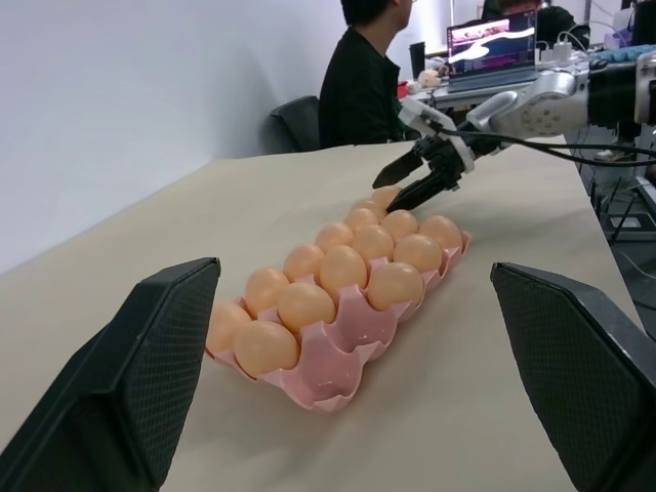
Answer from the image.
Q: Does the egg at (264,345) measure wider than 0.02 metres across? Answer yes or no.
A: Yes.
